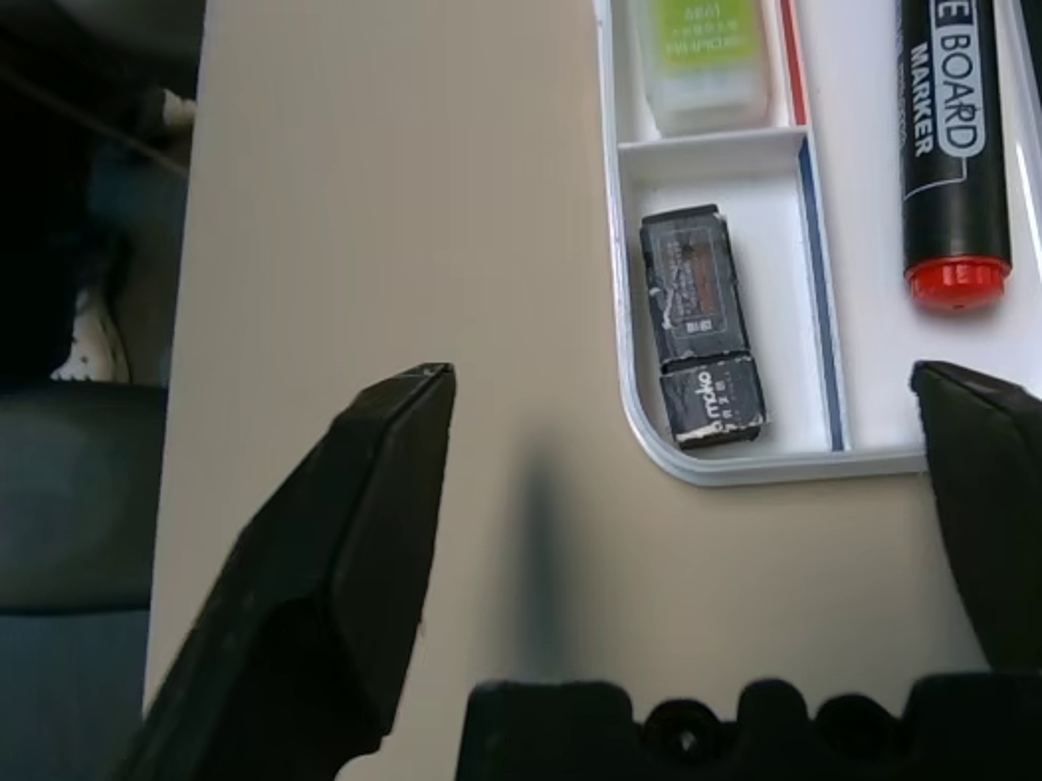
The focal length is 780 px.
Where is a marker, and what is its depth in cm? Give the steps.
Position in the image: (957, 246)
Endpoints: (899, 92), (996, 87)
Span in the image = sqrt((996 - 899)^2 + (92 - 87)^2) = 97 px
Real span ≈ 1.7 cm
Depth = focal length * real span / span in the image = 780 * 1.7 / 97 = 13.7 cm
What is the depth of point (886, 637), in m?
0.14
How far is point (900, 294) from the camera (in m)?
0.15
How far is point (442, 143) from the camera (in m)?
0.17
